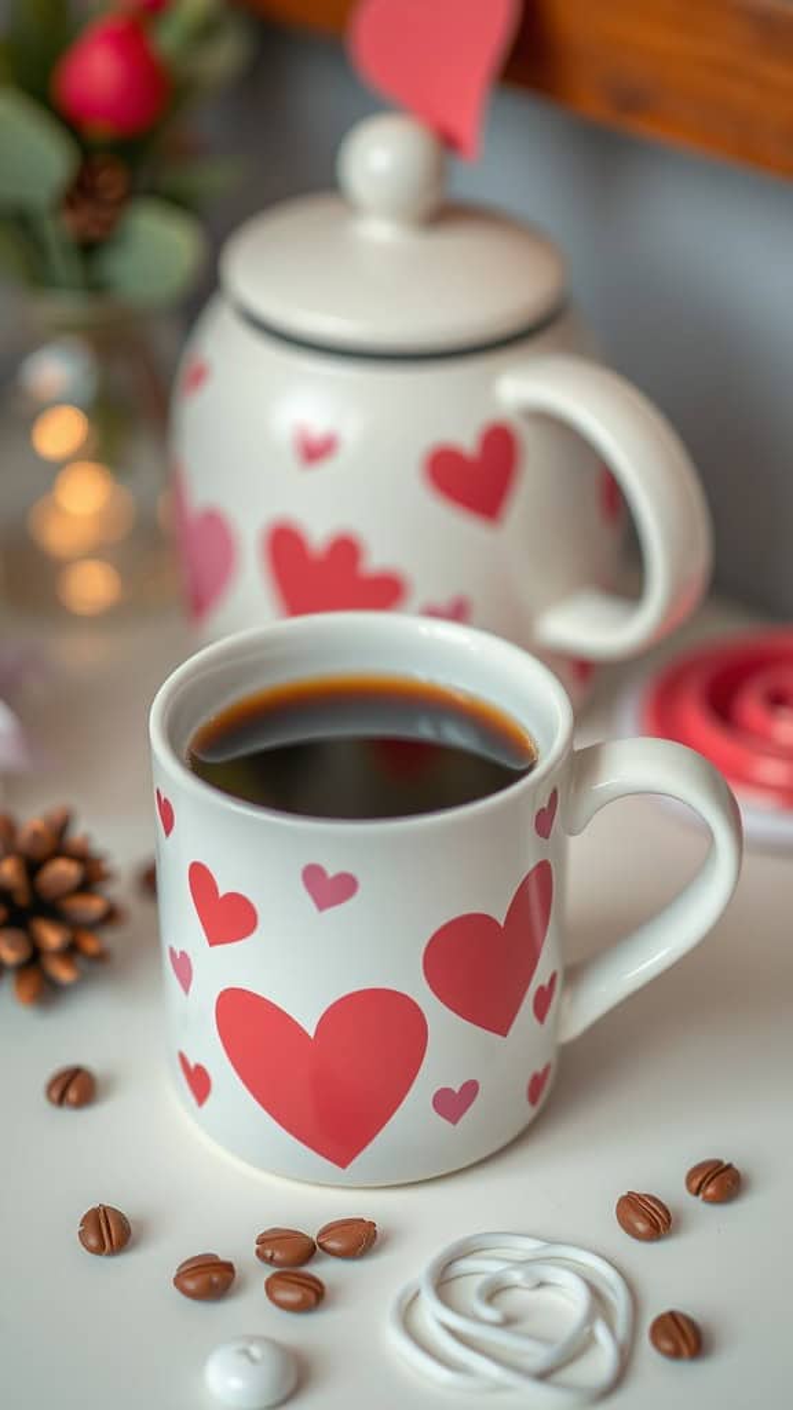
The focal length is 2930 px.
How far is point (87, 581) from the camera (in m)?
0.88
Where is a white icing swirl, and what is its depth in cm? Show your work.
Position in the image: (508, 1344)
Edge pixels: (393, 1315), (632, 1322)
Size in pixels = √((632 − 393)² + (1322 − 1315)²) = 239 px
Physical size ≈ 5.0 cm
Depth = focal length × physical size / size in pixels = 2930 × 5.0 / 239 = 61.3 cm
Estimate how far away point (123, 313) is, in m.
0.85
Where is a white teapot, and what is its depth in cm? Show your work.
Position in the image: (419, 427)
Edge pixels: (225, 271), (673, 627)
Size in pixels = √((673 − 225)² + (627 − 271)²) = 572 px
Physical size ≈ 15.0 cm
Depth = focal length × physical size / size in pixels = 2930 × 15.0 / 572 = 76.8 cm
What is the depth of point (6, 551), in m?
0.90
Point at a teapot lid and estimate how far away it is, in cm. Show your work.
Position in the image: (390, 256)
Edge pixels: (226, 248), (562, 269)
Size in pixels = √((562 − 226)² + (269 − 248)²) = 337 px
Physical size ≈ 8.9 cm
Depth = focal length × physical size / size in pixels = 2930 × 8.9 / 337 = 77.4 cm
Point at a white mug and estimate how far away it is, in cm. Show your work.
Position in the image: (397, 921)
Edge pixels: (215, 1136), (570, 709)
Size in pixels = √((570 − 215)² + (1136 − 709)²) = 555 px
Physical size ≈ 12.0 cm
Depth = focal length × physical size / size in pixels = 2930 × 12.0 / 555 = 63.4 cm
